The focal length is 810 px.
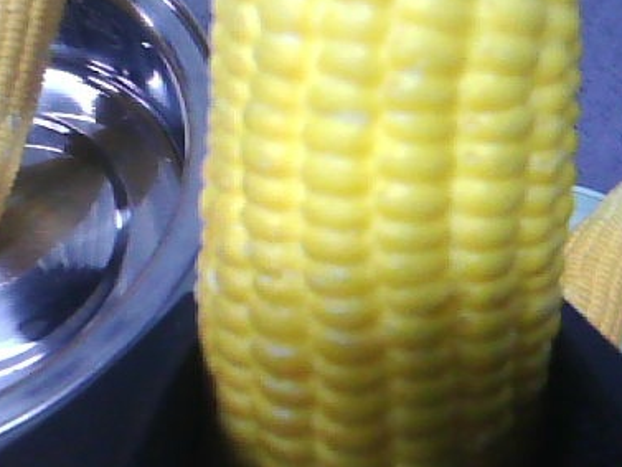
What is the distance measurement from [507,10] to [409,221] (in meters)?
0.023

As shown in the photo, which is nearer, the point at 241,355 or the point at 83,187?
the point at 241,355

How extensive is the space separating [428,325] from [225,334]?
2.4cm

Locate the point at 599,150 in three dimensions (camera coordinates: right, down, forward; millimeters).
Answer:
(173, -49, 478)

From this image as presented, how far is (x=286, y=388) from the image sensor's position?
92 mm

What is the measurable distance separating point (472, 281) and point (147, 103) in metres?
0.319

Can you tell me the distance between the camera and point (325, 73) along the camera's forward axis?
0.082 m

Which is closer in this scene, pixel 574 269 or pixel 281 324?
pixel 281 324

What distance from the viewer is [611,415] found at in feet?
0.275

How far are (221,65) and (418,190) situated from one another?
0.028 metres

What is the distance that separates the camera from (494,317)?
8.9 cm

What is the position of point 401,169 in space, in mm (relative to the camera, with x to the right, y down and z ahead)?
(9, -6, 82)

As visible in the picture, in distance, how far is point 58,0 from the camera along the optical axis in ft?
1.081

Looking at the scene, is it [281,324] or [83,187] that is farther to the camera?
[83,187]

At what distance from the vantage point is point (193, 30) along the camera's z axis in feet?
1.133

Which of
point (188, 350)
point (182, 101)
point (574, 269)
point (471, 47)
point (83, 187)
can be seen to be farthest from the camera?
point (83, 187)

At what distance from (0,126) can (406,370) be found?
0.291 meters

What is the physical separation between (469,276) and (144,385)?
0.036 meters

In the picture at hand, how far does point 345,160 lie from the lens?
0.273 ft

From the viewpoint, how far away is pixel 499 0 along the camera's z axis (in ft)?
0.256

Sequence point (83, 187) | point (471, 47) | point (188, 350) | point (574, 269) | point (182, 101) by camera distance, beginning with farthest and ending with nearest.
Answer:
point (83, 187)
point (574, 269)
point (182, 101)
point (188, 350)
point (471, 47)

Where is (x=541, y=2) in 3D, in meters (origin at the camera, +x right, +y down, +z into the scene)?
(0.024, -0.023, 0.081)

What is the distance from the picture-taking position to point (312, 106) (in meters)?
0.083
